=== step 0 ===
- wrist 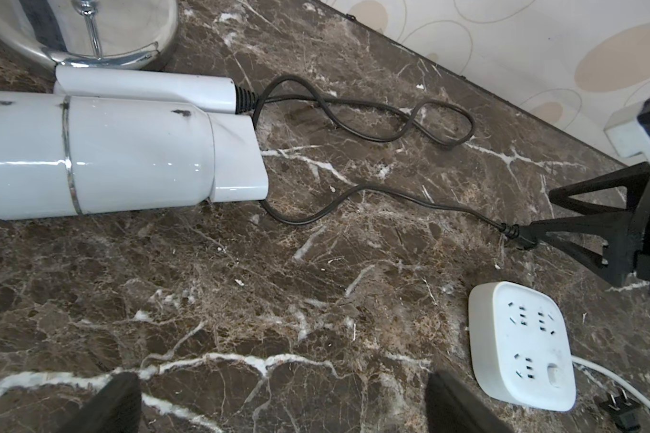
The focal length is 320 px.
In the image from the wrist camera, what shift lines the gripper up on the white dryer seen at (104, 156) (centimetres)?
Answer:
10 cm left, 3 cm up.
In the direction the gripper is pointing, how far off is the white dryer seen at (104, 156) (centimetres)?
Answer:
Around 11 cm.
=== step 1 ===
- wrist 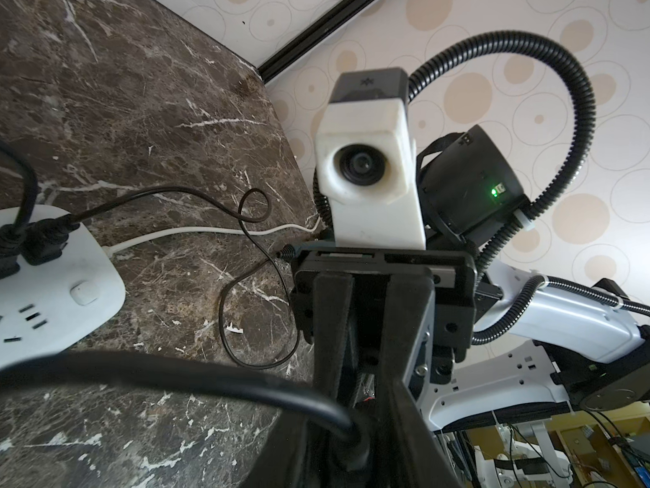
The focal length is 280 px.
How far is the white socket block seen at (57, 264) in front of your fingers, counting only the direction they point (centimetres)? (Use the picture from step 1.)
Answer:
Around 11 cm.
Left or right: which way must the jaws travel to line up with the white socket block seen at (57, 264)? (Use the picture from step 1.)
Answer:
Left.
